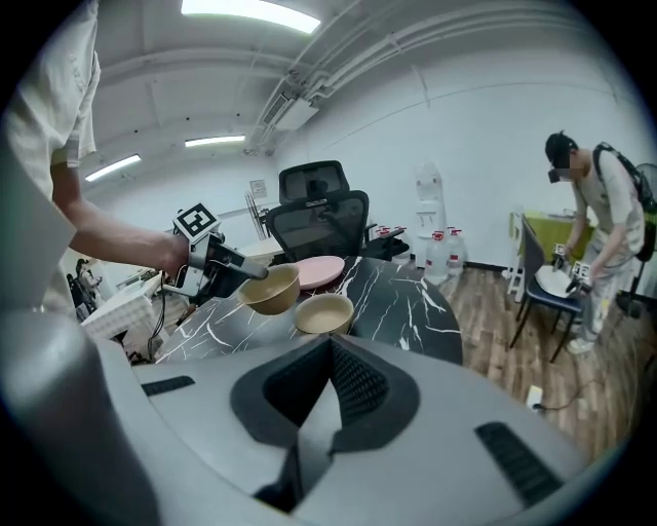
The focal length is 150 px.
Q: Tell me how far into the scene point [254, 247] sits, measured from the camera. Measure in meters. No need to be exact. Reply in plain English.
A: Relative to the camera, point [254, 247] sits at a depth of 1.4 m.
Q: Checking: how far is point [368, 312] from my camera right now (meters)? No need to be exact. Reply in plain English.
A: Relative to the camera, point [368, 312] sits at a depth of 0.3 m.
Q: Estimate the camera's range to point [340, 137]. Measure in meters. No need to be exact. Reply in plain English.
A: The estimated depth of point [340, 137] from the camera is 2.3 m.
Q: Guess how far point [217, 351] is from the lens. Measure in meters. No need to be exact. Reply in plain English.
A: The range from the camera to point [217, 351] is 0.3 m.
